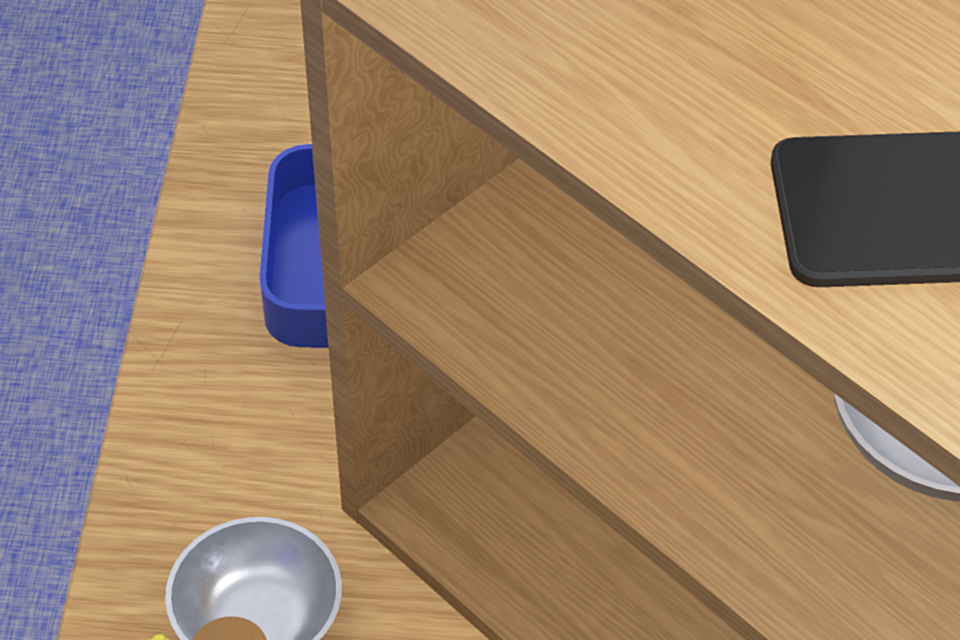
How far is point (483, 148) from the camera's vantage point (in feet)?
3.502

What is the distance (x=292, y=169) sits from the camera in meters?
1.351

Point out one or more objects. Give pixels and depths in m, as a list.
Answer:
- bowl (256, 580): 1.185 m

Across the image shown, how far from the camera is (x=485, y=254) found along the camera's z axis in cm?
106.0

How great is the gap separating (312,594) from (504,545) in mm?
110

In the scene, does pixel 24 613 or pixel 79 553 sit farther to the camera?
pixel 24 613

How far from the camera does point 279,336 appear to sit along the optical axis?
1.289 meters

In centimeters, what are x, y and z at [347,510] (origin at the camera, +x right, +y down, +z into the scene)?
(-7.5, 10.8, 121.3)

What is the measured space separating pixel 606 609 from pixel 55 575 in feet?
2.949

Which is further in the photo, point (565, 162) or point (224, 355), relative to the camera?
point (224, 355)

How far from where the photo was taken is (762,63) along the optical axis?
34.03 inches

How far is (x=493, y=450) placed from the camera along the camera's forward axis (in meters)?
1.228

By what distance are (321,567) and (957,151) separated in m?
0.485

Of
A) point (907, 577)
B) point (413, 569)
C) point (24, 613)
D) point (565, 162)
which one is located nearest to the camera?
point (565, 162)

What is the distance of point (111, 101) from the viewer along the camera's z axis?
230.3 centimetres

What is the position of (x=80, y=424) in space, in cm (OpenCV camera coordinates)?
(-38.2, 10.0, 204.0)

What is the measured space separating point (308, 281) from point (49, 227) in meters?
0.939

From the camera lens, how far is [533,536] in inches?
46.94
